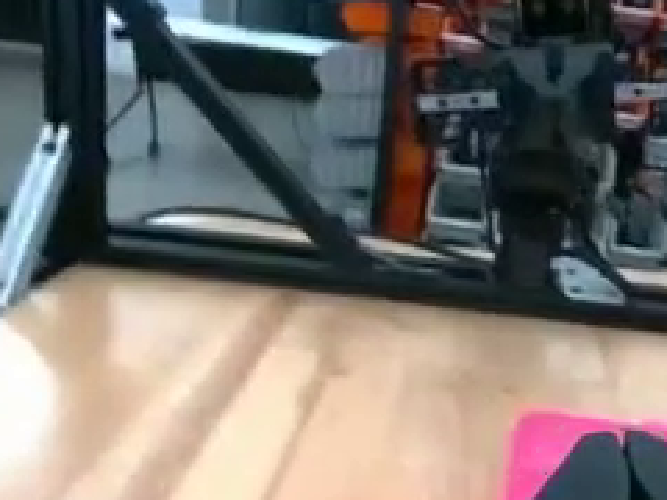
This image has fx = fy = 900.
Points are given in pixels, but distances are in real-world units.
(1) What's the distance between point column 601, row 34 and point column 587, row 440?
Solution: 49.2 cm
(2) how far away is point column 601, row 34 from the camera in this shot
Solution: 54.4 cm
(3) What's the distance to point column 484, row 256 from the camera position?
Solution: 80.5 cm
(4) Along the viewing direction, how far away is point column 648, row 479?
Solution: 8.2 cm
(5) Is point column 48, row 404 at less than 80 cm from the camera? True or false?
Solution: true
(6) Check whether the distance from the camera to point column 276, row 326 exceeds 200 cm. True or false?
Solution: false
